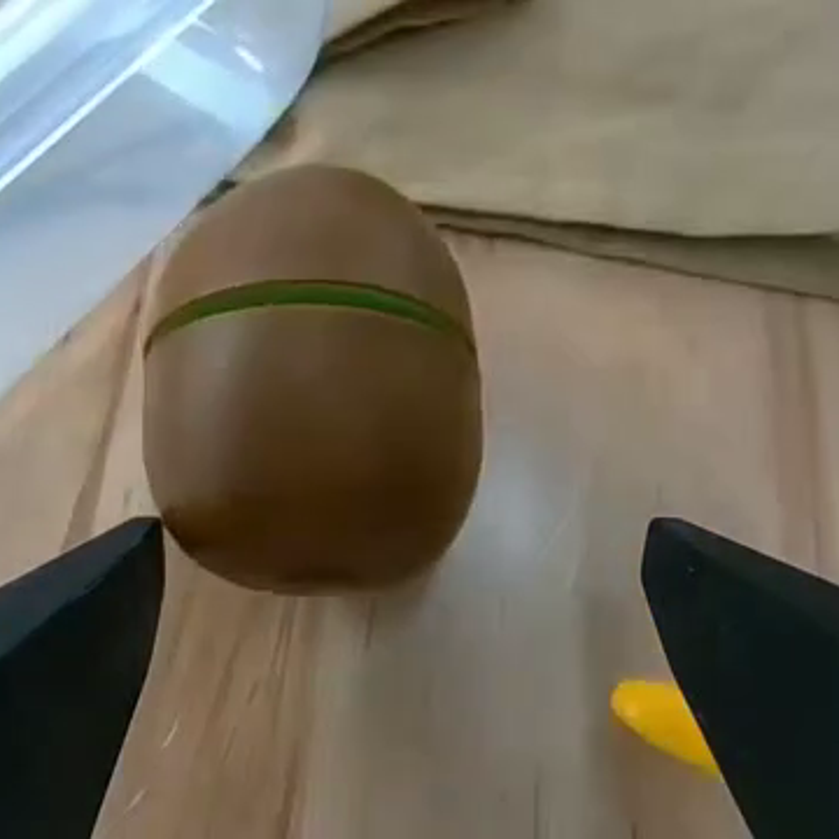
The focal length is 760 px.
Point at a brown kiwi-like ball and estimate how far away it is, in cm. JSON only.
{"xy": [313, 381], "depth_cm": 9.7}
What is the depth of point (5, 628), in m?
0.070
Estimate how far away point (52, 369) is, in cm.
14.9
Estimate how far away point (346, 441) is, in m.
0.098
